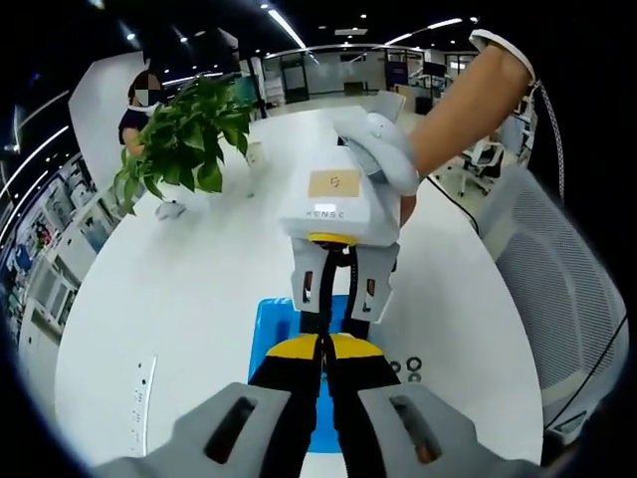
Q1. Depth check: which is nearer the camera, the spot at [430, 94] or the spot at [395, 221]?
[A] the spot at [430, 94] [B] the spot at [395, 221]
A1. B

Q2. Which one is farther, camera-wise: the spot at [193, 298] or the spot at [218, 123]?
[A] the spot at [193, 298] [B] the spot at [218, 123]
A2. B

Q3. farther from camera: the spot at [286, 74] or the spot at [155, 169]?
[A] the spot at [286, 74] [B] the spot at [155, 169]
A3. A

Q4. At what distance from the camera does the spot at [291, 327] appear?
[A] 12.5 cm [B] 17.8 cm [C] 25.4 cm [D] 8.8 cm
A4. C

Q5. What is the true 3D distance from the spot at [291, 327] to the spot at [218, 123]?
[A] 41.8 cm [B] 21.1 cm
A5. A

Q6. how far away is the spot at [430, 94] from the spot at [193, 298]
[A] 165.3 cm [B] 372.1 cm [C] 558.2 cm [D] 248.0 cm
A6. C

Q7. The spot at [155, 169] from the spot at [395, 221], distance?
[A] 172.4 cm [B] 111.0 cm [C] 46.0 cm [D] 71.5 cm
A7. C

